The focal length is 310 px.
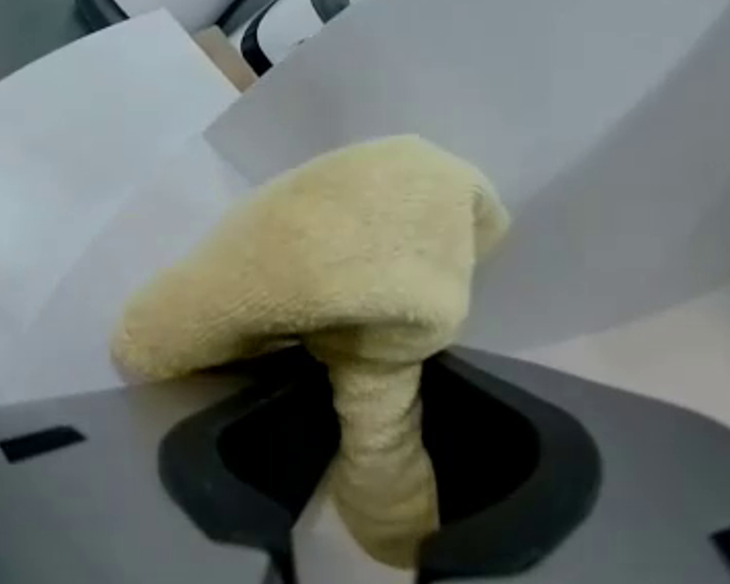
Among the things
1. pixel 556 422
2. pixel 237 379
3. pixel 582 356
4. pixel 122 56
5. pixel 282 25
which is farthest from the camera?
pixel 282 25

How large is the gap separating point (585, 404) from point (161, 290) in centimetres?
10.2

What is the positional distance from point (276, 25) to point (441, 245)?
1339 millimetres

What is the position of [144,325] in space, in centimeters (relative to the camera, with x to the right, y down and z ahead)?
(-5.4, 1.1, 7.1)

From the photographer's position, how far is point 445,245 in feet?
0.22

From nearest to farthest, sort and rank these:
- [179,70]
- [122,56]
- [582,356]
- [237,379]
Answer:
1. [237,379]
2. [582,356]
3. [122,56]
4. [179,70]

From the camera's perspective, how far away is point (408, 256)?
0.212 feet

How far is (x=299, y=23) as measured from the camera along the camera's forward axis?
0.86 meters

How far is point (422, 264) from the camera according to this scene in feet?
0.21

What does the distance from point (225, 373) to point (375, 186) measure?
6.2 cm

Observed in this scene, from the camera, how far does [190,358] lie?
74mm

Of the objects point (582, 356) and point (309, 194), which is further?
point (582, 356)

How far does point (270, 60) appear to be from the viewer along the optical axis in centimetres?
98.3

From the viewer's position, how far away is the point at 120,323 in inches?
2.87

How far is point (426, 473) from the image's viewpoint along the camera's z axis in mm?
101

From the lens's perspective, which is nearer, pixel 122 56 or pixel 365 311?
pixel 365 311

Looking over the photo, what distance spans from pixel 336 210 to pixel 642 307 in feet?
0.71

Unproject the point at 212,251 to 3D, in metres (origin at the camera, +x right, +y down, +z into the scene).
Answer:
(-0.036, -0.008, 0.071)

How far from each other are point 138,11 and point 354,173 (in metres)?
1.66

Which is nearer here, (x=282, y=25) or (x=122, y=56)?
(x=122, y=56)

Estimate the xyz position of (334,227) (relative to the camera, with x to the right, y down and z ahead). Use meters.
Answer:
(-0.006, -0.013, 0.063)

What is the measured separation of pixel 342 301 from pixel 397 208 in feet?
0.07

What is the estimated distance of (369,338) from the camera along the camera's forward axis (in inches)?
2.91
